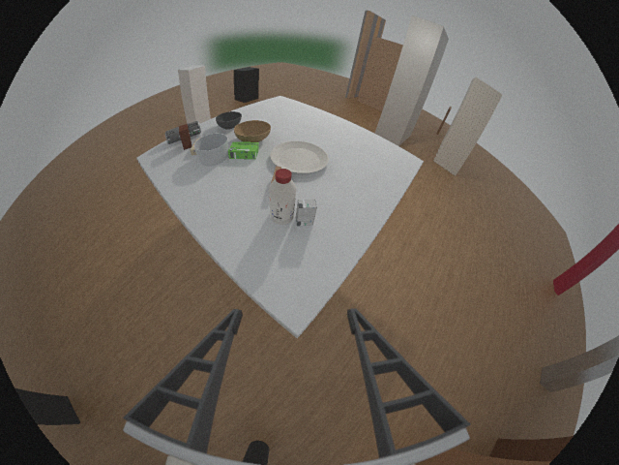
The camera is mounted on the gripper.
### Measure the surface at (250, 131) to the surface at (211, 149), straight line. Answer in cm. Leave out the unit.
15

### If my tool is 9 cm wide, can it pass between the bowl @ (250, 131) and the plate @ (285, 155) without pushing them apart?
no

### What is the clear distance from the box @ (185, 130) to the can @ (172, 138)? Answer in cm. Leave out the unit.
2

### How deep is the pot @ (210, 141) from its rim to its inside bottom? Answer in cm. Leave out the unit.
5

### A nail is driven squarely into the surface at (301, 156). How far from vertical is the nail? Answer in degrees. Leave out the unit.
0

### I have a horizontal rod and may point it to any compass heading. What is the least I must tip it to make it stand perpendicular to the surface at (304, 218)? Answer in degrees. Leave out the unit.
0

